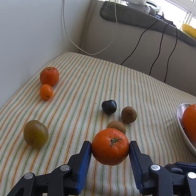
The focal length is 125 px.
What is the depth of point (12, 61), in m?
0.14
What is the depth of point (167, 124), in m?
0.23
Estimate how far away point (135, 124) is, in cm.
21.1
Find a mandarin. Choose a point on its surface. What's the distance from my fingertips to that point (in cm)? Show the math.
Where the fingertips would meet: pixel (110, 144), depth ≈ 13.1 cm
Mandarin: pixel (110, 146), depth ≈ 10.4 cm
Ahead = object depth − fingertip depth = 10.4 − 13.1 = -2.7 cm
Right of the fingertips ≈ 0.0 cm
Down from the fingertips ≈ -0.5 cm
Total distance = √(ahead² + right² + down²) = √((-2.7)² + 0.0² + (-0.5)²) = 2.7 cm
